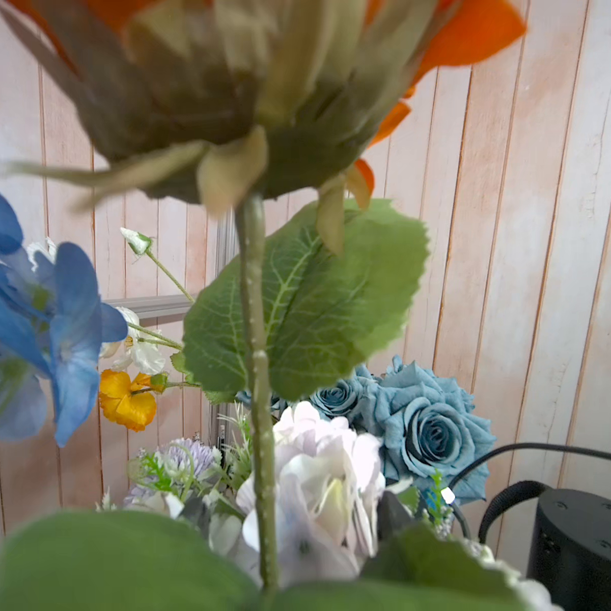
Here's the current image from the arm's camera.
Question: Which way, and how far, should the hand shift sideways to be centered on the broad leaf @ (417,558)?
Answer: right 26 mm

